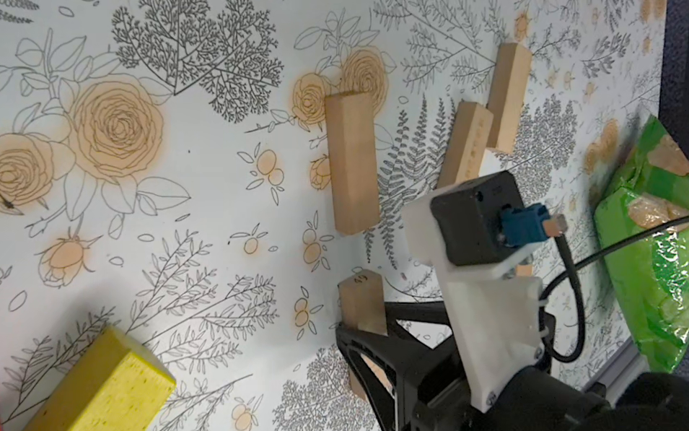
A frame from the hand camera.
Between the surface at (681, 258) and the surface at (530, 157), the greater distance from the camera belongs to the surface at (681, 258).
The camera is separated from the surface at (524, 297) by 23.0 cm.
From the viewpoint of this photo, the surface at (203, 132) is 22.4 cm away.
